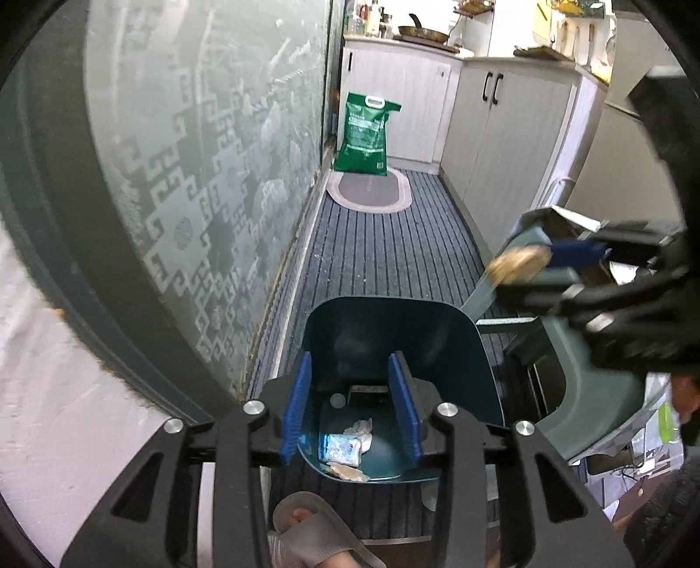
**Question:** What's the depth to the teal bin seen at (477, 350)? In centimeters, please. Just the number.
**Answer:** 30.9

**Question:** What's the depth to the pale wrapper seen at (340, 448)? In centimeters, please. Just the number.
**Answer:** 43.1

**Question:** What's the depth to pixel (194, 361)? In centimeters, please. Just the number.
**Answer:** 22.3

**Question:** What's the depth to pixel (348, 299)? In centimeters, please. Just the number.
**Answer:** 34.2

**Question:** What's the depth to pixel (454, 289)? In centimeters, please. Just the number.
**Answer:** 77.9

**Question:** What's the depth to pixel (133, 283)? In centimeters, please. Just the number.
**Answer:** 13.0

